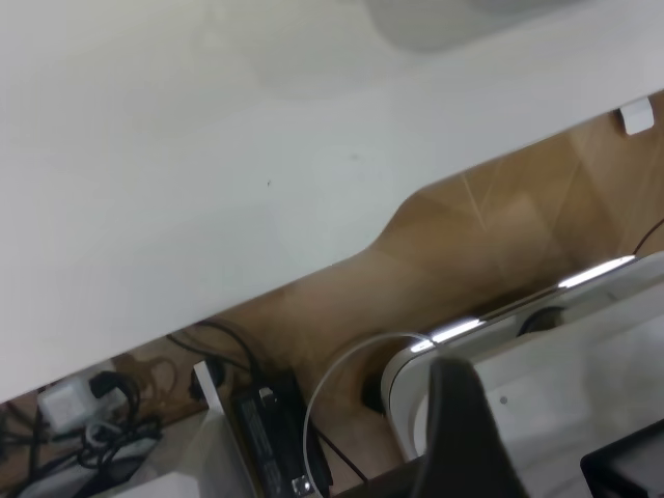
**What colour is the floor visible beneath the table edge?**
The floor is brown.

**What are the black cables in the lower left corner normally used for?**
Carrying power or data

**Estimate depth: the point at 487,274. Answer in centimetres.**
126.5 centimeters

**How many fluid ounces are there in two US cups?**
There are 16 US fluid ounces in two US cups.

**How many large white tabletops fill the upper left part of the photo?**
There is one large white tabletop.

